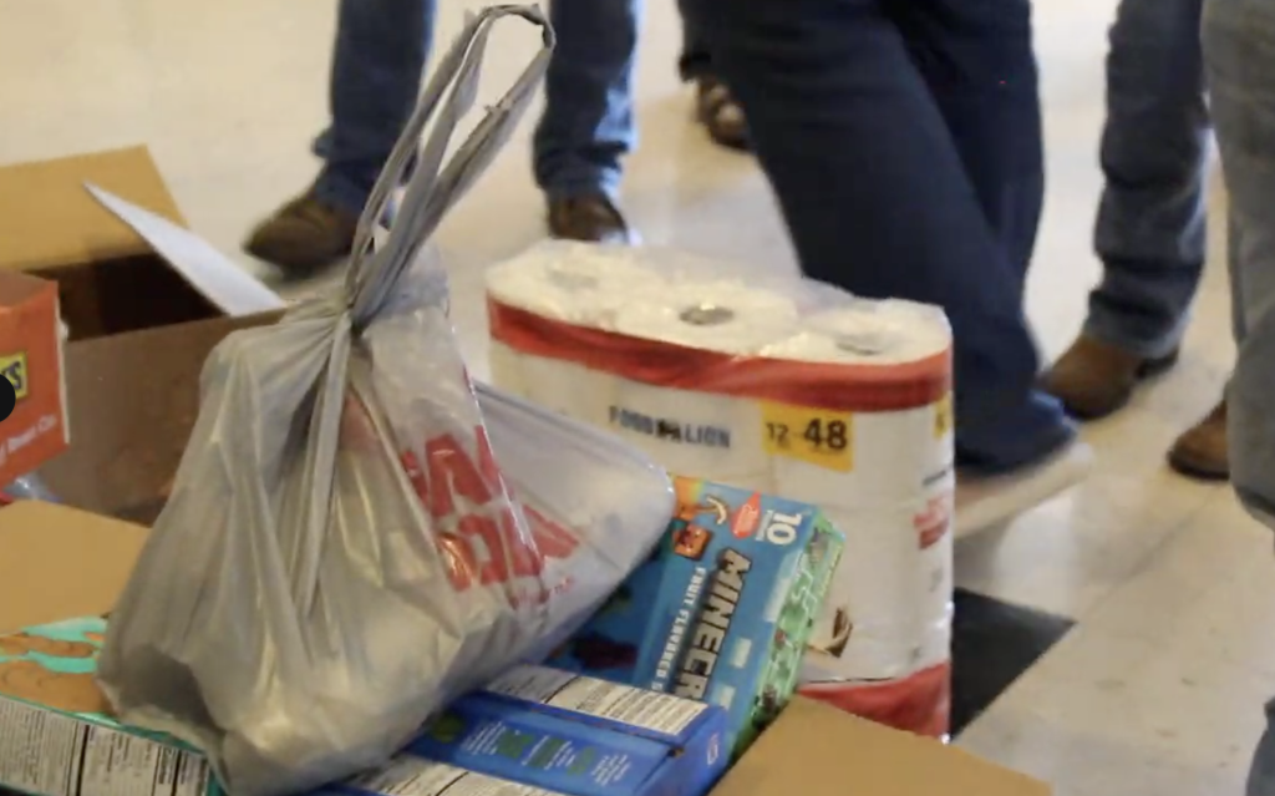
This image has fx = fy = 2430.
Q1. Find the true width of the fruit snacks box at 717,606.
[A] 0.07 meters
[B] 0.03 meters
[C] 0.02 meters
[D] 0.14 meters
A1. D

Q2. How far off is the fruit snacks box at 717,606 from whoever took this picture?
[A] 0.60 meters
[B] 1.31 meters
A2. B

